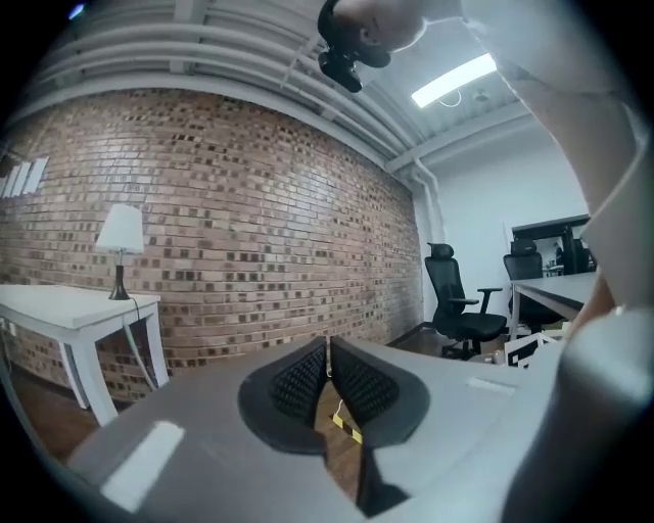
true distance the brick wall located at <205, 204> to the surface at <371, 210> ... 151.4 cm
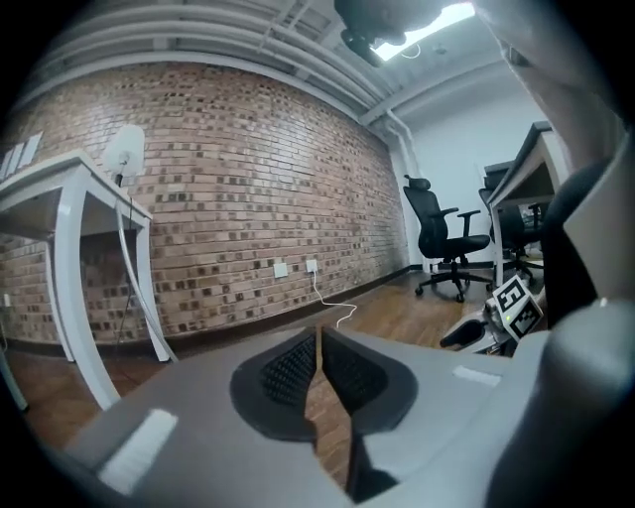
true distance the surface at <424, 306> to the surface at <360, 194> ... 127.9 cm
